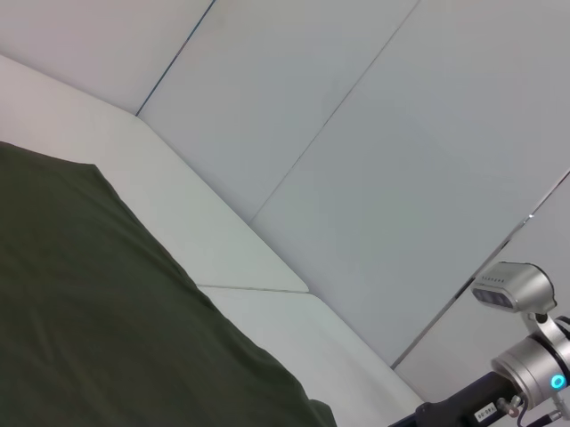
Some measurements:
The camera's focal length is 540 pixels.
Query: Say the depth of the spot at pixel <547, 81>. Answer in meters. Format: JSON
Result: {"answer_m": 0.858}
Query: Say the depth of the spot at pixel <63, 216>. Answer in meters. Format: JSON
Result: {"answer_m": 0.587}
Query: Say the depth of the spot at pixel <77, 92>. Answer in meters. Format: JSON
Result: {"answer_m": 1.055}
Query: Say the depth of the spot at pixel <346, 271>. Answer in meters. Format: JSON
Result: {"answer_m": 0.973}
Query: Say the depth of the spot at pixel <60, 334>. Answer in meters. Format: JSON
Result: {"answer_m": 0.423}
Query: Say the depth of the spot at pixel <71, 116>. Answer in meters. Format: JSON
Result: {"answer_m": 0.907}
